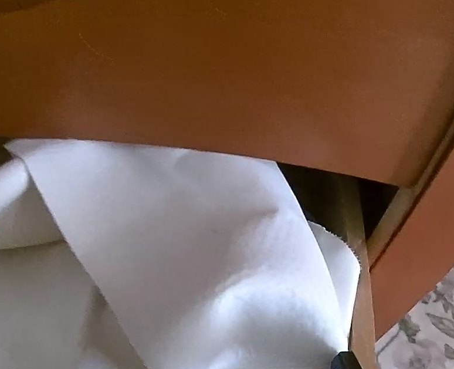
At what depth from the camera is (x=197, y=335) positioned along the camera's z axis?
106mm

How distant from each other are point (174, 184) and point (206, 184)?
0.51 inches

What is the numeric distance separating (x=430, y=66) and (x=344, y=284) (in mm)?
92

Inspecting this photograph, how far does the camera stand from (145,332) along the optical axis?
0.11m

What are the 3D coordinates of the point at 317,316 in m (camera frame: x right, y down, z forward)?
(0.031, 0.044, 0.112)

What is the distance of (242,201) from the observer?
0.13 m

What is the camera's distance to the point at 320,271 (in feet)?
0.40

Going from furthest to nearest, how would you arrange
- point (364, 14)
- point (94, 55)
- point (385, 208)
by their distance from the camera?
point (385, 208) → point (94, 55) → point (364, 14)

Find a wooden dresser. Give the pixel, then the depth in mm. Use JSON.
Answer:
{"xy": [248, 26], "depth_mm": 106}

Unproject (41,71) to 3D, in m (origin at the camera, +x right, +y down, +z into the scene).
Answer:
(-0.070, -0.047, 0.122)

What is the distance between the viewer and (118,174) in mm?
143

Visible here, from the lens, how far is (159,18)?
107 millimetres

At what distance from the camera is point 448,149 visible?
0.393ft

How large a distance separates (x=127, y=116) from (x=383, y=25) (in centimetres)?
9.5

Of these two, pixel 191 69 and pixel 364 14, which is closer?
pixel 364 14

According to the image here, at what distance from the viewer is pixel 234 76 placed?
4.70 inches

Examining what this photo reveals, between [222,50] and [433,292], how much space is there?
438mm

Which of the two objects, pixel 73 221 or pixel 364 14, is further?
pixel 73 221
